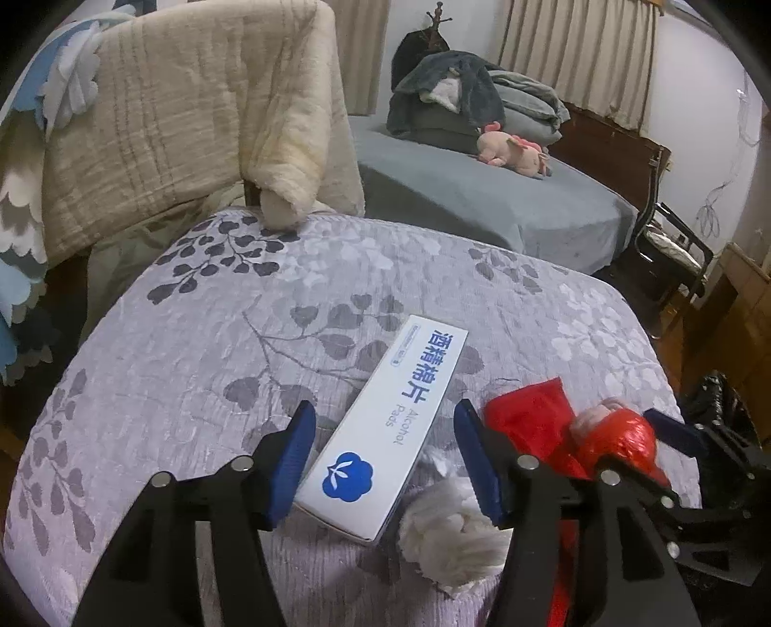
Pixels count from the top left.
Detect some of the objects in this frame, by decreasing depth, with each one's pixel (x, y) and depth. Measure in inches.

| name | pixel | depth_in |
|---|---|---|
| gray folded blanket | [480, 104] | 37.2 |
| pink plush toy | [496, 147] | 36.4 |
| bed | [567, 218] | 27.8 |
| bed | [211, 352] | 6.9 |
| red cloth | [536, 418] | 6.4 |
| white alcohol pads box | [353, 486] | 4.4 |
| white cloth bundle | [445, 531] | 4.0 |

